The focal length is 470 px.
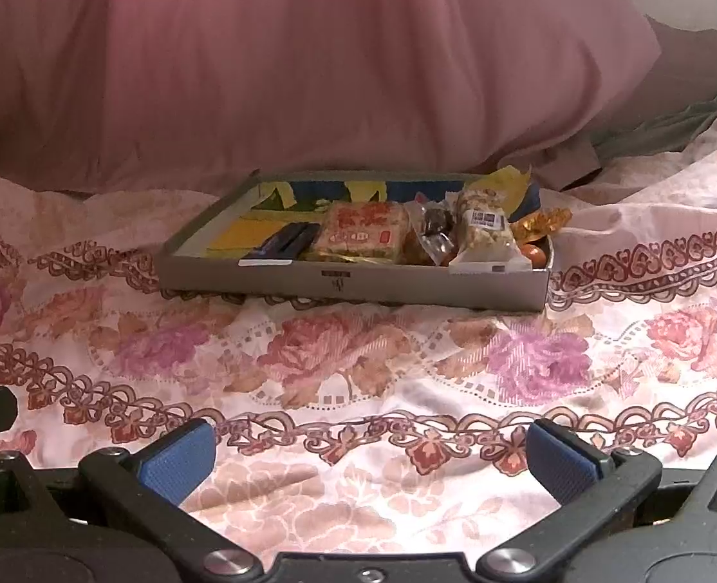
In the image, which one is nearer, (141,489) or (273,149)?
(141,489)

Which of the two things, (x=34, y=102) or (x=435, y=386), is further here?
(x=34, y=102)

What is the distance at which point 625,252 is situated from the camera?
0.372m

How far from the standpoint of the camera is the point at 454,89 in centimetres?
58.0

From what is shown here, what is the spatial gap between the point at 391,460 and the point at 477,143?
19.47 inches

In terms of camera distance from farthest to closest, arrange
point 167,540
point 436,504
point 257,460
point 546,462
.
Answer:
point 257,460
point 436,504
point 546,462
point 167,540

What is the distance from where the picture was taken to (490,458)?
23.9cm

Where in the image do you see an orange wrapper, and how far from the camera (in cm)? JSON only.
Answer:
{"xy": [541, 224], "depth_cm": 40.4}

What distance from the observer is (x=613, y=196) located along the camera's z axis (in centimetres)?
51.3

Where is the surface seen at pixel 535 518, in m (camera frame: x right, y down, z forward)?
(0.086, 0.110, 0.204)

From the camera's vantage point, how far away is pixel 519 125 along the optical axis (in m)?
0.587

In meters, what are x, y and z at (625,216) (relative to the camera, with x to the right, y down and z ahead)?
(0.236, -0.068, 0.377)

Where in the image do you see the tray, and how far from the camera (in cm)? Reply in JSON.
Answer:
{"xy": [353, 285], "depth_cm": 37.9}

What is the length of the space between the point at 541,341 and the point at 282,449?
19.1 centimetres

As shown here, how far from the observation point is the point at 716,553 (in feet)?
0.152

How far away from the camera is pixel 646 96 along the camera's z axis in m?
0.663

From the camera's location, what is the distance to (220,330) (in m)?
0.374

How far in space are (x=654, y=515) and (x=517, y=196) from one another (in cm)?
47.7

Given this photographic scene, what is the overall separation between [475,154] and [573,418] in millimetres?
453
